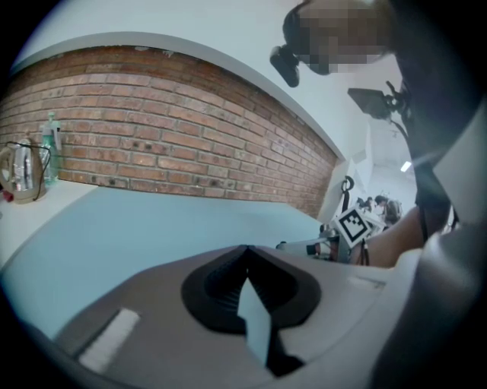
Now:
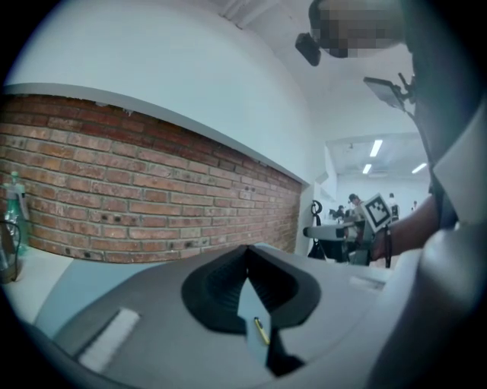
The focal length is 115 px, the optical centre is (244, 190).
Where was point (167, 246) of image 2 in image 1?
[193, 180]
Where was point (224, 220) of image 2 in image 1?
[253, 168]
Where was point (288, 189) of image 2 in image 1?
[322, 157]
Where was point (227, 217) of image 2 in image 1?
[256, 166]
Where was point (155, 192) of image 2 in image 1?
[189, 125]
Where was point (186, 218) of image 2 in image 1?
[216, 156]
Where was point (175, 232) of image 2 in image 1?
[203, 167]
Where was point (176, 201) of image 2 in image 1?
[208, 137]
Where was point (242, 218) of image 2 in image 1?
[270, 171]
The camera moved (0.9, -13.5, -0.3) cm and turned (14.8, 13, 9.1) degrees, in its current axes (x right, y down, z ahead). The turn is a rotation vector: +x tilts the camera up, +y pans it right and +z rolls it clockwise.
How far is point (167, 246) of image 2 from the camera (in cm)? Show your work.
Same point in image 1: (193, 180)
Lens distortion: too large to triangulate
Depth by eye ≈ 45.3 cm
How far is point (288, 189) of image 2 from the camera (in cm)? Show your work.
Same point in image 1: (322, 157)
Lens distortion: too large to triangulate
Depth by eye ≈ 129.5 cm
